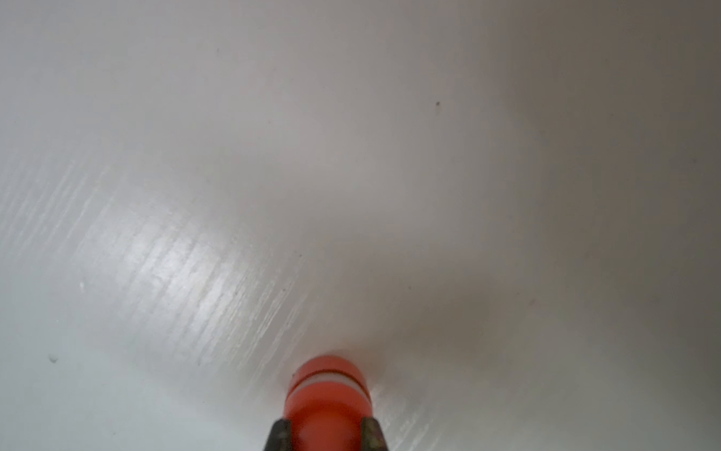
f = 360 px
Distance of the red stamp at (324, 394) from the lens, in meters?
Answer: approx. 0.093 meters
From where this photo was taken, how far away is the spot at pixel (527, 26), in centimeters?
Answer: approx. 10.9 centimeters
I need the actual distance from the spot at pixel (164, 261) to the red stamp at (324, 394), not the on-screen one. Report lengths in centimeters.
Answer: approx. 5.8 centimeters
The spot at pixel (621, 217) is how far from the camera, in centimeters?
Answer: approx. 12.2 centimeters
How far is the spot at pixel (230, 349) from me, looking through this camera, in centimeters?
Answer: approx. 10.8 centimeters
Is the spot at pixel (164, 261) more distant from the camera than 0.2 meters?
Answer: no
